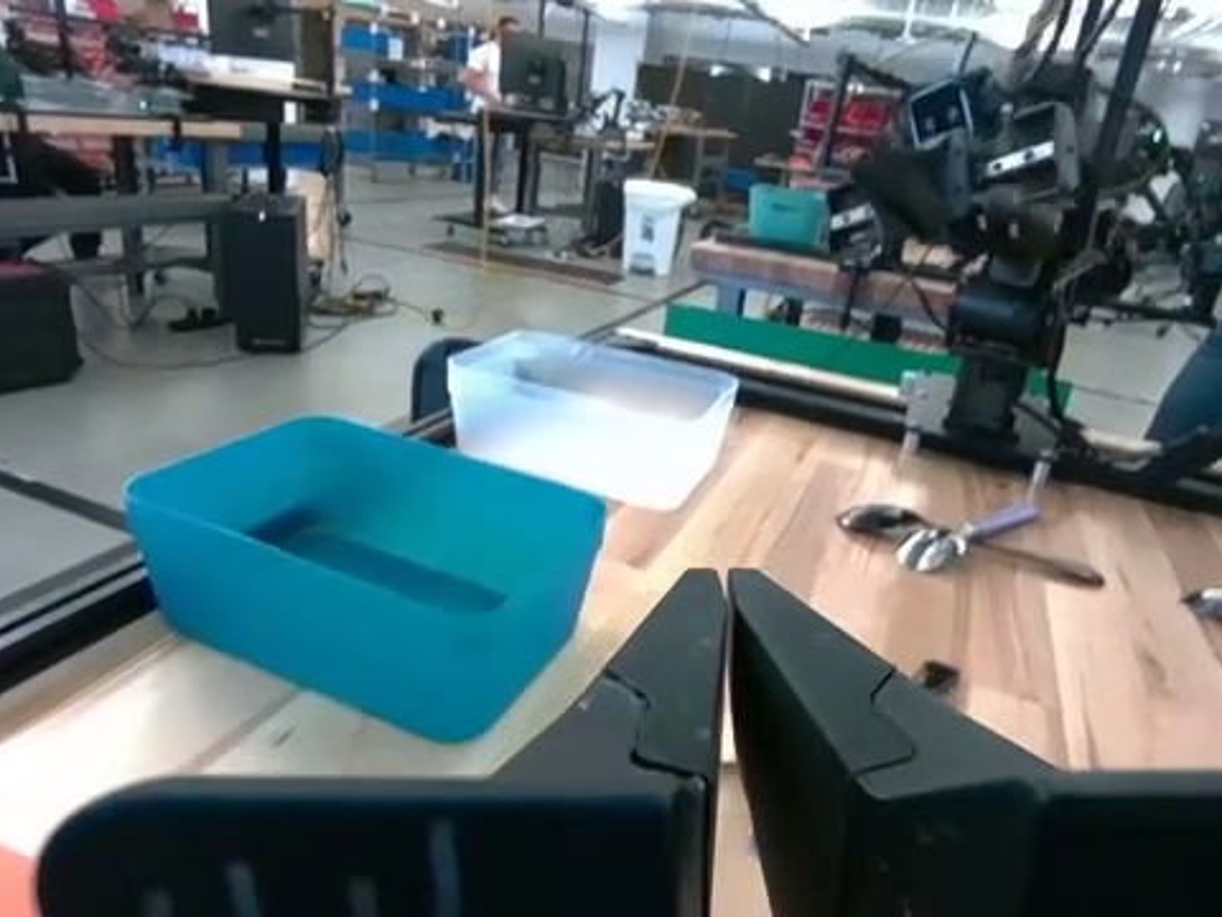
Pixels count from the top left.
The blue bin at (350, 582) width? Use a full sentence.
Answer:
Measured across, the blue bin at (350, 582) comes to 0.202 m.
